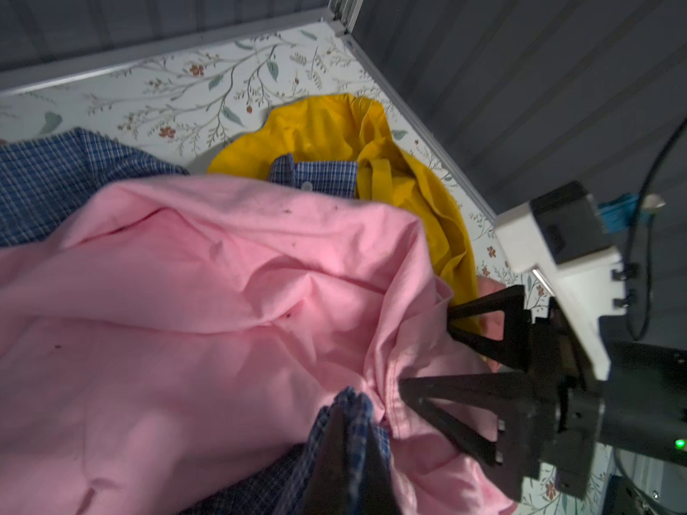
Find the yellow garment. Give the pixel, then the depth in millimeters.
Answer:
(323, 128), 348 millimeters

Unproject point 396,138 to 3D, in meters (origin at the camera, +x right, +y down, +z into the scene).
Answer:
(0.079, -0.164, 0.424)

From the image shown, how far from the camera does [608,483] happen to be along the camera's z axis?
35.5cm

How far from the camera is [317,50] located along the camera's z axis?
423mm

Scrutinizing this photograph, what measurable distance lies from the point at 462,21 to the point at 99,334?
1.736 ft

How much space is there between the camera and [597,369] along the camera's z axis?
0.488 ft

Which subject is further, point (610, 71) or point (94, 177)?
point (610, 71)

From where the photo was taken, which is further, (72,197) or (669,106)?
(669,106)

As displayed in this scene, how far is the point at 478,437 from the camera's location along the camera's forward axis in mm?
173

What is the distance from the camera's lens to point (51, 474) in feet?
0.450

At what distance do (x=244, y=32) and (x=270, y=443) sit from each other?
0.465 meters

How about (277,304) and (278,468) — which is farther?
(277,304)

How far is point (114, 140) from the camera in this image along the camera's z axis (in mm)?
280

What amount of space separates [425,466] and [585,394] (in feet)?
0.327

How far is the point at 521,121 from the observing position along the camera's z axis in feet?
1.373

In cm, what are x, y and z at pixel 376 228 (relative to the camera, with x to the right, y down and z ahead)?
(2.5, -2.1, 22.2)

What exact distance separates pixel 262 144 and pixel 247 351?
22.0cm

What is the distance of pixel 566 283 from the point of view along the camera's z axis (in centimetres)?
14.6
